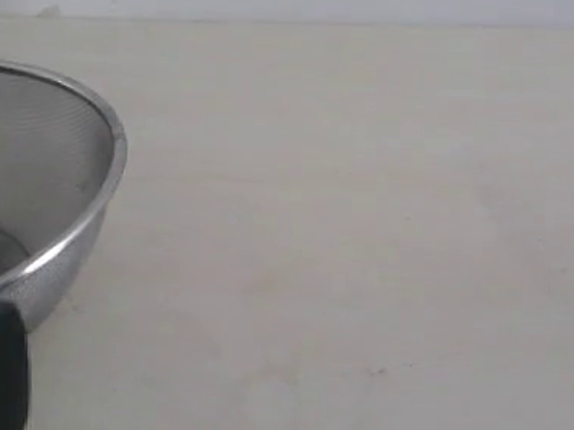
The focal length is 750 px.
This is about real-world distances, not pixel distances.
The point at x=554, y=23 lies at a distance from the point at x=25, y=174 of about 18.6in.
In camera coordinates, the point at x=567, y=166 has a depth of 18.8in.
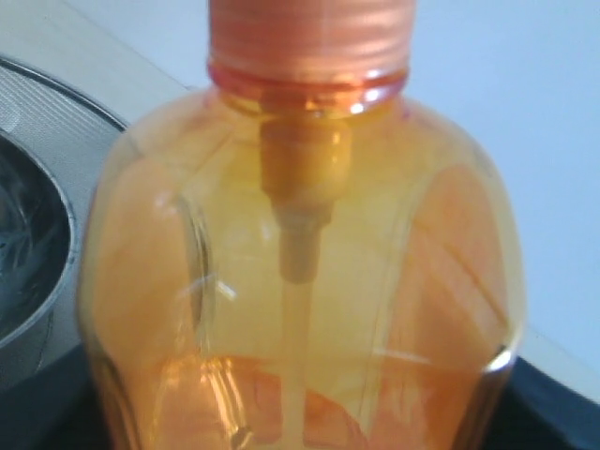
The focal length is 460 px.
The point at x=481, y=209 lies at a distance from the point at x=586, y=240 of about 4.6in.
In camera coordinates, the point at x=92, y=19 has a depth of 20.1in.
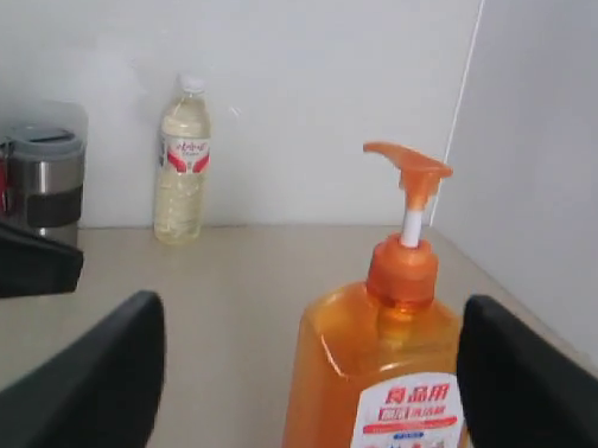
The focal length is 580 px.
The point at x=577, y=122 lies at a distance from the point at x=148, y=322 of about 27.1in.
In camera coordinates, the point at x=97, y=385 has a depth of 3.3in.
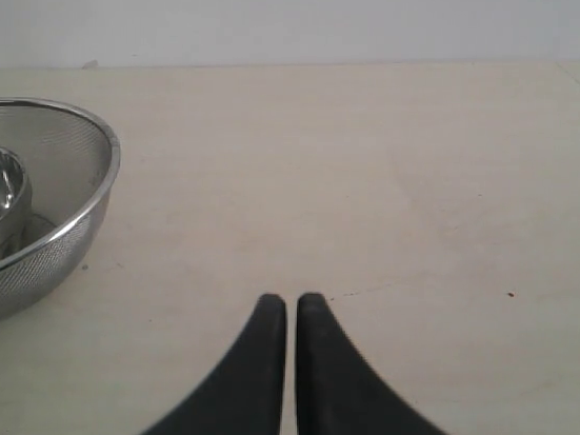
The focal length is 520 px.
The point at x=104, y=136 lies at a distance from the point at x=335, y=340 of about 12.4in.
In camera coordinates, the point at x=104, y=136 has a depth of 14.4in.
